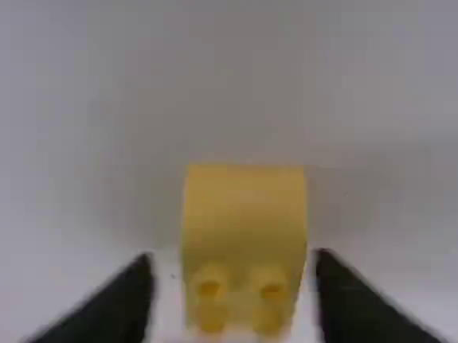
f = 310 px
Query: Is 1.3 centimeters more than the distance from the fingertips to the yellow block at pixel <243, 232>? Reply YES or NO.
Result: NO
